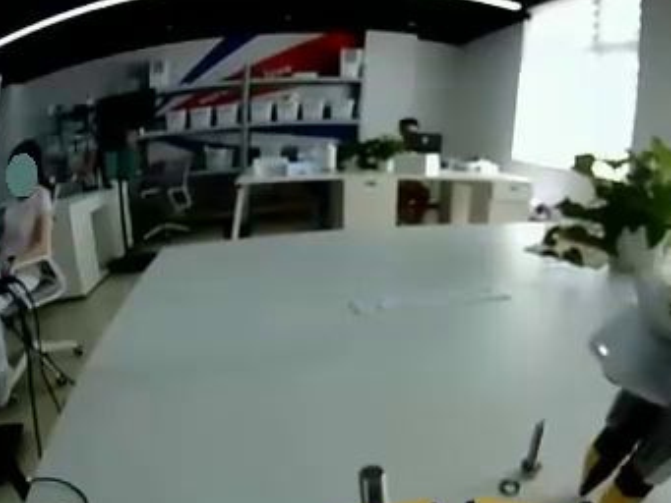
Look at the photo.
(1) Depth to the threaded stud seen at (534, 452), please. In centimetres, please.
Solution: ~30.1 centimetres
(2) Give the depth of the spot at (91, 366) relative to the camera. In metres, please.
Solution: ~0.543 metres
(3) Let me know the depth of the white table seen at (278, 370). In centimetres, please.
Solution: ~52.1 centimetres
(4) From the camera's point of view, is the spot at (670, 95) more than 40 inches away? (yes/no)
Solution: yes
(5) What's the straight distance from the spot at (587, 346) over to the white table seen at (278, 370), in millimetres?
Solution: ~448 millimetres
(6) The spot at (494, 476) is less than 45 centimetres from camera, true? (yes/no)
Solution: yes
